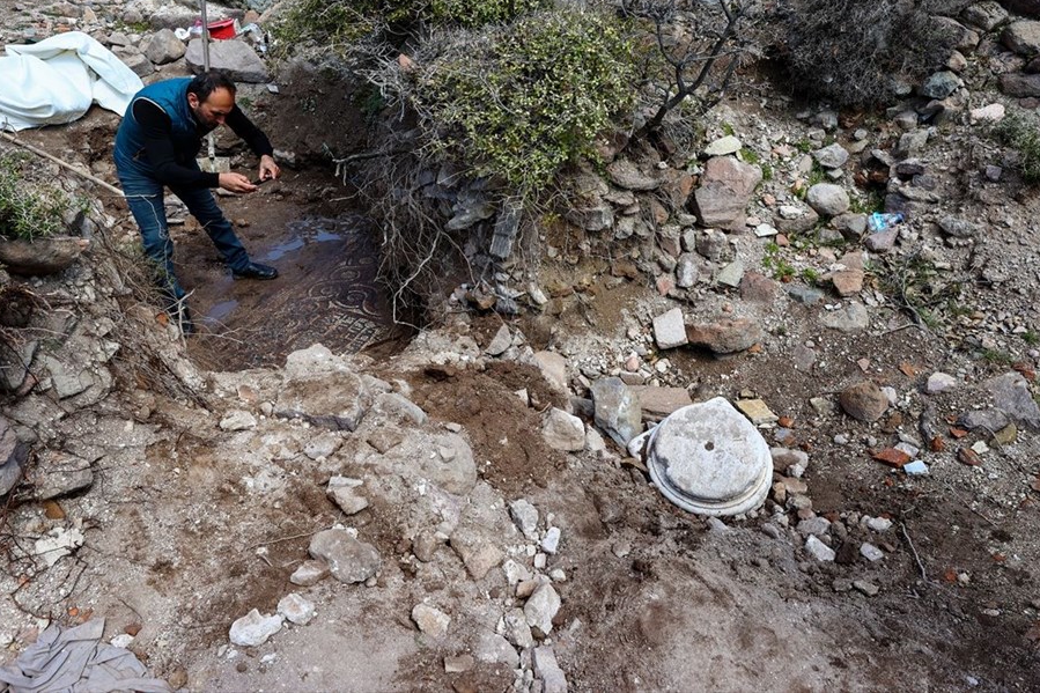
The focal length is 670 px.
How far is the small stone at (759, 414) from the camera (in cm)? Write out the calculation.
Endpoints: (743, 398), (771, 426)
True size ~ 23.1 cm
Size in pixels = sqrt((771 - 743)**2 + (426 - 398)**2) = 40 px
Depth = focal length * true size / size in pixels = 670 * 23.1 / 40 = 386.9 cm
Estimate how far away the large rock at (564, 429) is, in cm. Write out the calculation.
Endpoints: (541, 432), (586, 432)
True size ~ 23.8 cm
Size in pixels = 586 - 541 = 45 px
Depth = focal length * true size / size in pixels = 670 * 23.8 / 45 = 354.4 cm
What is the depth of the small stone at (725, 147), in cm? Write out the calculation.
Endpoints: (703, 150), (742, 144)
True size ~ 28.9 cm
Size in pixels = sqrt((742 - 703)**2 + (150 - 144)**2) = 39 px
Depth = focal length * true size / size in pixels = 670 * 28.9 / 39 = 496.5 cm
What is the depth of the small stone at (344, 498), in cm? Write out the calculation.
Endpoints: (327, 495), (366, 495)
True size ~ 16.6 cm
Size in pixels = 366 - 327 = 39 px
Depth = focal length * true size / size in pixels = 670 * 16.6 / 39 = 285.2 cm
